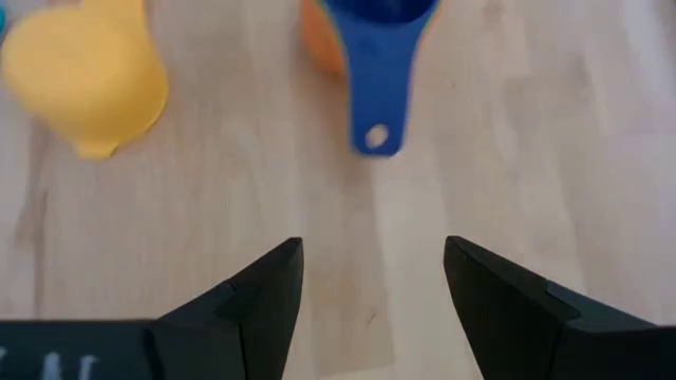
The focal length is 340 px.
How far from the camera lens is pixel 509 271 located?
0.079m

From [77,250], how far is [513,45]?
315 mm

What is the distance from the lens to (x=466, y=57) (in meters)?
0.248

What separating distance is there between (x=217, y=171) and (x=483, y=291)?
0.535ft

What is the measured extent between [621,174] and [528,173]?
0.077 meters

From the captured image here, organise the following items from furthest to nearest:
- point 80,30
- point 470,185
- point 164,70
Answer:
point 470,185
point 164,70
point 80,30

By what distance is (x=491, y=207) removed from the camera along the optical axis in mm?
227

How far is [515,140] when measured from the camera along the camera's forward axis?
0.241 meters

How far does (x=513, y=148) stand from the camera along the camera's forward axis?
0.239 meters

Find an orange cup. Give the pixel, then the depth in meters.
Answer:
[319, 48], 0.208 meters

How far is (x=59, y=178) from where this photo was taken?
18.5 cm

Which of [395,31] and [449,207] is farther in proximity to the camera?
[449,207]

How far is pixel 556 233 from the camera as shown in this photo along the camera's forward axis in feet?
0.758

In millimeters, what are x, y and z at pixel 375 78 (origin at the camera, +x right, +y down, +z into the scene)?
(18, -55, 167)

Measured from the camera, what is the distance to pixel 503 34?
0.846 feet

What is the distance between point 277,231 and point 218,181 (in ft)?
0.149

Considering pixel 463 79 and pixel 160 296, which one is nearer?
pixel 160 296

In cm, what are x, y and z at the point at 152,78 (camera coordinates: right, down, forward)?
(-10.3, -6.3, 18.9)
